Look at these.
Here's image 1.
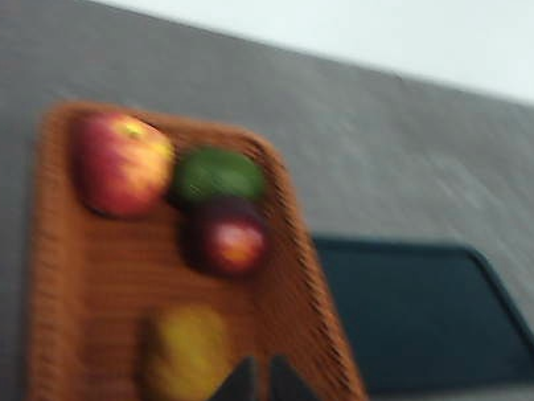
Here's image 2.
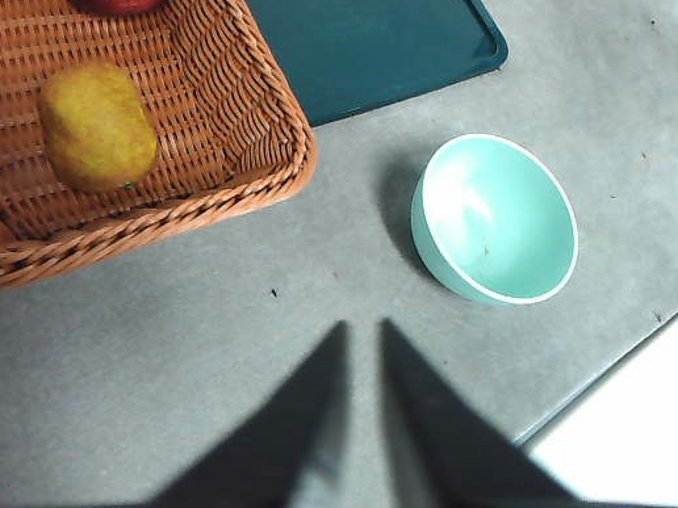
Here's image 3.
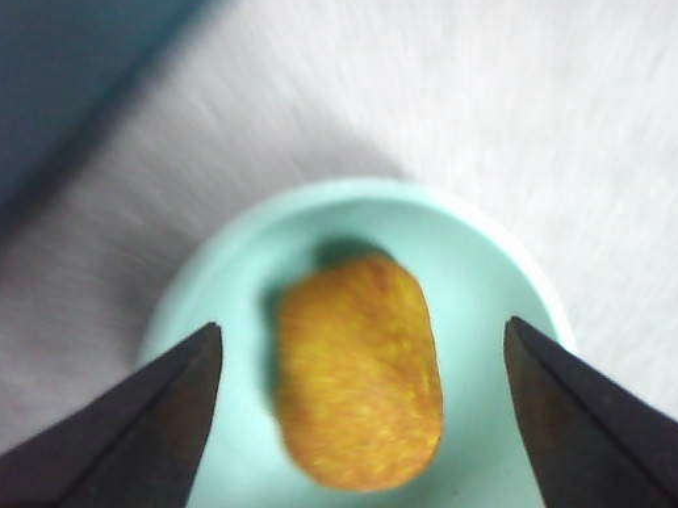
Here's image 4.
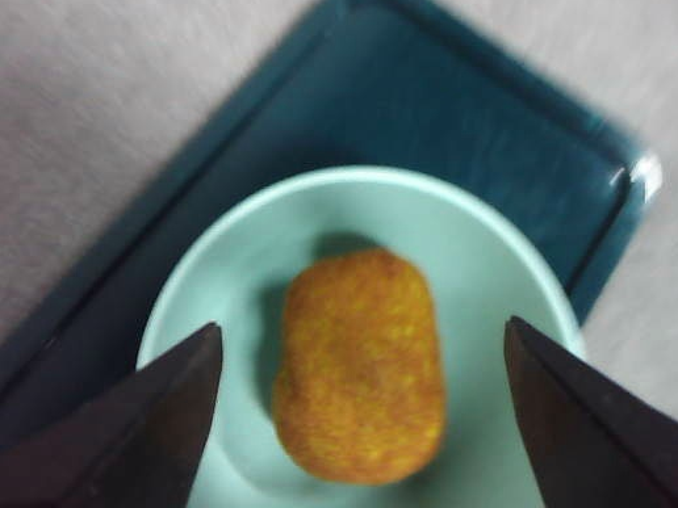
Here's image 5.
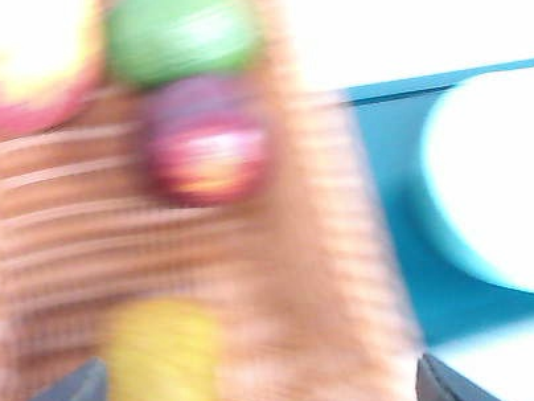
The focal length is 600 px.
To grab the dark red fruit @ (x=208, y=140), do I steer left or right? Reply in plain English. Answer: The dark red fruit @ (x=208, y=140)? left.
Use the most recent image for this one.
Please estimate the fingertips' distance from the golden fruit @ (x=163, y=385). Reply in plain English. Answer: 116 millimetres in a straight line.
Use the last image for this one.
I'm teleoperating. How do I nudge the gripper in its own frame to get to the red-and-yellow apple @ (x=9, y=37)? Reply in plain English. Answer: 106 millimetres left, 58 millimetres up and 155 millimetres forward, relative to the hand.
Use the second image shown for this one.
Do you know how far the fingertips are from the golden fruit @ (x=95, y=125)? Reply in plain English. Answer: Looks like 239 millimetres.
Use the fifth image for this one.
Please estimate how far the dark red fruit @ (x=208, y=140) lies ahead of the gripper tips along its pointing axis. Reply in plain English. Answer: The dark red fruit @ (x=208, y=140): 149 millimetres.
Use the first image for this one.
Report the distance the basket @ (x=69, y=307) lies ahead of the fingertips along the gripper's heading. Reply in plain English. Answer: The basket @ (x=69, y=307) is 228 millimetres ahead.
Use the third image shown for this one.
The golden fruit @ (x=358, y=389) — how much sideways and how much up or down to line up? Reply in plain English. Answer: Shift 3 millimetres left and 41 millimetres down.
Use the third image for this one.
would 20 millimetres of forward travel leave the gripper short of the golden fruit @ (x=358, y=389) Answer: Yes
